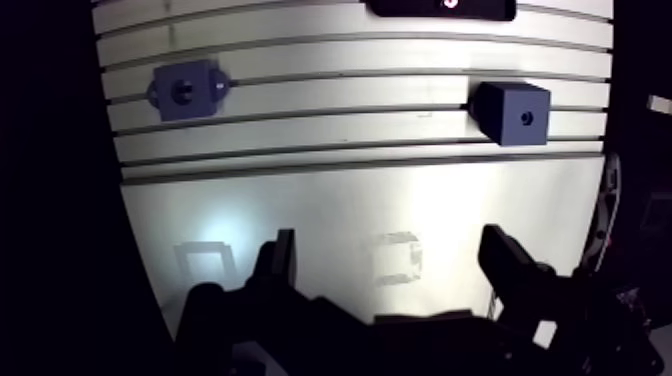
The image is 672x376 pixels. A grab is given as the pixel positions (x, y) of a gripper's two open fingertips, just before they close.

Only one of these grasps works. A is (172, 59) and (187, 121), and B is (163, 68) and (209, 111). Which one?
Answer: A

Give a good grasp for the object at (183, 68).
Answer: [[182, 57], [190, 121]]

